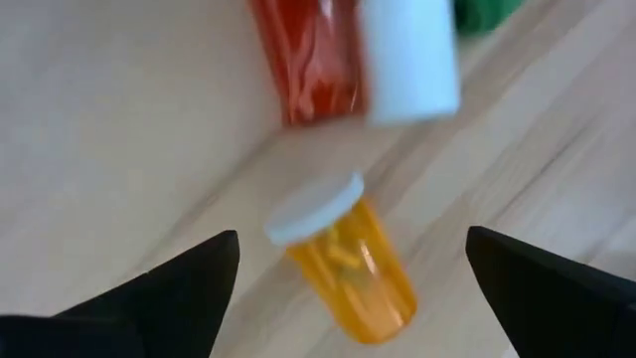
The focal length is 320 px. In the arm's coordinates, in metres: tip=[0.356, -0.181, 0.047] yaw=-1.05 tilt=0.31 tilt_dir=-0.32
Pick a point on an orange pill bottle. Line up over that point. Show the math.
Orange pill bottle: pixel (370, 281)
Where the gripper would land: (335, 224)
Error right in the image ≈ 0.014 m
Error up in the image ≈ -0.024 m
Image right, in the arm's axes = (cos(yaw), sin(yaw)) = (cos(-1.05), sin(-1.05)) = (0.498, -0.867)
Image up, in the arm's axes = (-sin(yaw), cos(yaw)) = (0.867, 0.498)
Move = error right * image right + error up * image up = 0.014 * (0.498, -0.867) + (-0.024) * (0.867, 0.498) = (-0.014, -0.024) m
Target = tip + move = (0.356, -0.181) + (-0.014, -0.024) = (0.342, -0.205) m
Distance to move = sqrt((-0.014)^2 + (-0.024)^2) = 0.028 m
Already lined up (within 0.02 m)? 0.028 >= 0.02, so no
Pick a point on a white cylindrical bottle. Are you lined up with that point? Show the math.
White cylindrical bottle: pixel (407, 30)
Where the gripper would land: (335, 224)
Error right in the image ≈ 0.027 m
Error up in the image ≈ 0.073 m
Image right, in the arm's axes = (cos(yaw), sin(yaw)) = (cos(-1.05), sin(-1.05)) = (0.498, -0.867)
Image up, in the arm's axes = (-sin(yaw), cos(yaw)) = (0.867, 0.498)
Move = error right * image right + error up * image up = 0.027 * (0.498, -0.867) + 0.073 * (0.867, 0.498) = (0.077, 0.013) m
Target = tip + move = (0.356, -0.181) + (0.077, 0.013) = (0.433, -0.168) m
Distance to move = sqrt(0.077^2 + 0.013^2) = 0.078 m
Lined up (within 0.02 m)? 0.078 >= 0.02, so no
